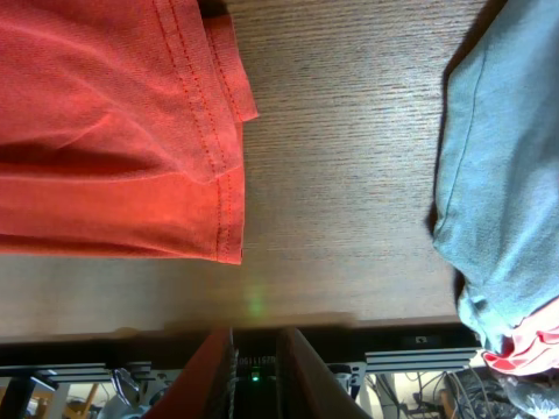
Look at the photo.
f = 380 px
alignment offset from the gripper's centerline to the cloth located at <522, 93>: 11.1 cm right, then 5.0 cm up.
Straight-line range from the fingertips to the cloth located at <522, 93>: 15.2 cm.
